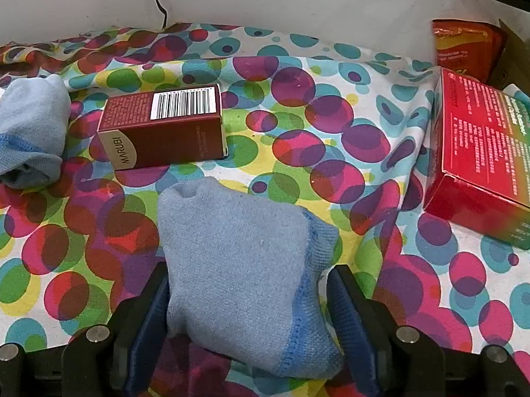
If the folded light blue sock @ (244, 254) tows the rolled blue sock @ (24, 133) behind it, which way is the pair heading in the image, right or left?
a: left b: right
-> b
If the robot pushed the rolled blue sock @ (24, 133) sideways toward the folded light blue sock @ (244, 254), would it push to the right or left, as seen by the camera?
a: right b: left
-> a
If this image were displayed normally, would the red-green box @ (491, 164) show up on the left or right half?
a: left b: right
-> b
